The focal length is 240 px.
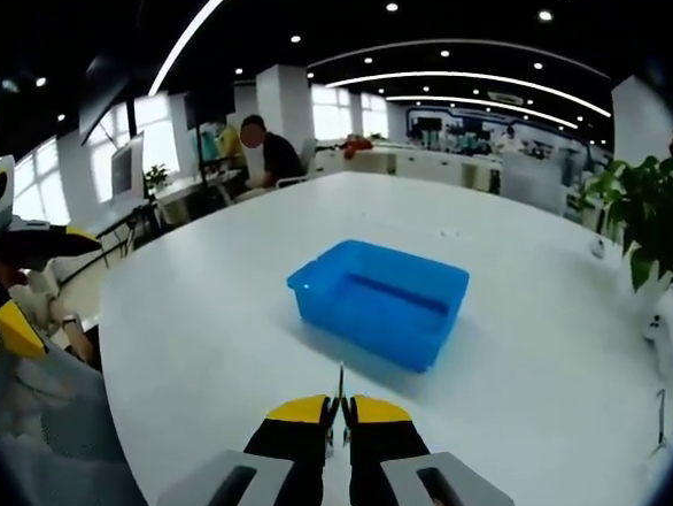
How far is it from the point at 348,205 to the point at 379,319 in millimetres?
503

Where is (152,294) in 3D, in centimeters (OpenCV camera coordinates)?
(-32.3, 6.4, 33.1)

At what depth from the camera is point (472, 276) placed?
32.4 cm

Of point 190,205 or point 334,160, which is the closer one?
point 190,205

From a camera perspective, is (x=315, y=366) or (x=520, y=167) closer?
(x=315, y=366)

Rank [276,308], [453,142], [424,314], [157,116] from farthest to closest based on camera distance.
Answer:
1. [453,142]
2. [157,116]
3. [276,308]
4. [424,314]

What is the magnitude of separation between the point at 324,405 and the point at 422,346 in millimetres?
117

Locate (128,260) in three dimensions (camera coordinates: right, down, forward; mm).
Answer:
(-573, 2, 486)

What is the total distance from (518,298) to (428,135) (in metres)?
5.58

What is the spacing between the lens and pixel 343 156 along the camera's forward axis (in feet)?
9.89

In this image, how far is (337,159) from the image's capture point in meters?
3.16

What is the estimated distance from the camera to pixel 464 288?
8.52 inches

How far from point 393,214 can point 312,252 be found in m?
0.25

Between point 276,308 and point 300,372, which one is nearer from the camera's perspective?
point 300,372

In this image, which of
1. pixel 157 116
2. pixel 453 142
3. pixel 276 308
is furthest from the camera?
pixel 453 142

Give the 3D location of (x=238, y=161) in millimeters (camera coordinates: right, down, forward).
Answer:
(-1026, -985, 2295)

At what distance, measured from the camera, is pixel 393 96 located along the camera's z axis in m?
5.33

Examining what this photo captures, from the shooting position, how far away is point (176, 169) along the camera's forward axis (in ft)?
11.34

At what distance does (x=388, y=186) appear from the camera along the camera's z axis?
848mm

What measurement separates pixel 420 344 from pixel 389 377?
0.05m

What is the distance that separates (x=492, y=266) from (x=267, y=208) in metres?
0.60

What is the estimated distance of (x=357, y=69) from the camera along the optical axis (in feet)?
12.98

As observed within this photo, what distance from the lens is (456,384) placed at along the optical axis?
6.88 inches
